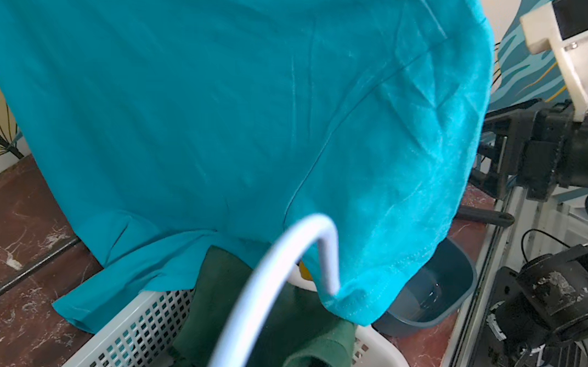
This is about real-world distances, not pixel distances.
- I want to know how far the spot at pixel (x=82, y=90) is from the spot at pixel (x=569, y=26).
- 0.394 m
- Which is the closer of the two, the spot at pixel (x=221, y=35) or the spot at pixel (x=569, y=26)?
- The spot at pixel (x=221, y=35)
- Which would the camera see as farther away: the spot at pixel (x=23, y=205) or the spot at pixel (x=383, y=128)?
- The spot at pixel (x=23, y=205)
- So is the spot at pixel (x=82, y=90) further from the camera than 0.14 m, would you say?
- Yes
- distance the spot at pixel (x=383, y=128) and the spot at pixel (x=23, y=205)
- 0.557 m
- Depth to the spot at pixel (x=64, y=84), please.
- 0.316 m
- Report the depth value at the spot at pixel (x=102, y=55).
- 0.272 m
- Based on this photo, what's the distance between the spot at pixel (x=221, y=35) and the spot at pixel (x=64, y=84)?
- 0.196 m
